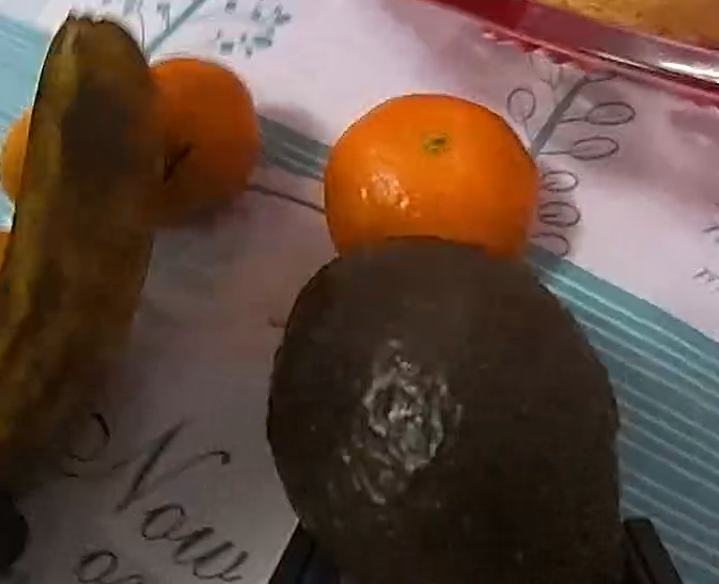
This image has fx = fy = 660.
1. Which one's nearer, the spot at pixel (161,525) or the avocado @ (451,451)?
avocado @ (451,451)
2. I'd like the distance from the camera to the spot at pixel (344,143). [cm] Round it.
14
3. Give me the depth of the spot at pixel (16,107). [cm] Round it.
20
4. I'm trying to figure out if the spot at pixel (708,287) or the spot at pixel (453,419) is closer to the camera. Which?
spot at pixel (453,419)
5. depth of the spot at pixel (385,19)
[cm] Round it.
19
